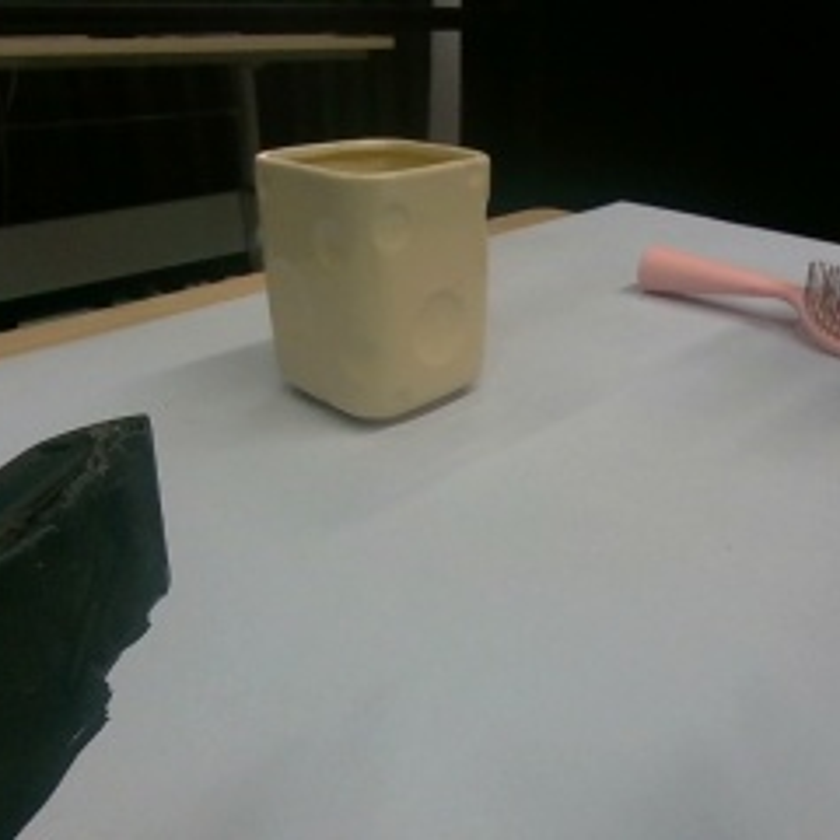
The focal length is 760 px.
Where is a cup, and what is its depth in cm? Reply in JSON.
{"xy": [379, 285], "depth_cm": 30.5}
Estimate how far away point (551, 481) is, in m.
0.305
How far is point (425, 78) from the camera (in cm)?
246.5
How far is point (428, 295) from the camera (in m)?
0.324
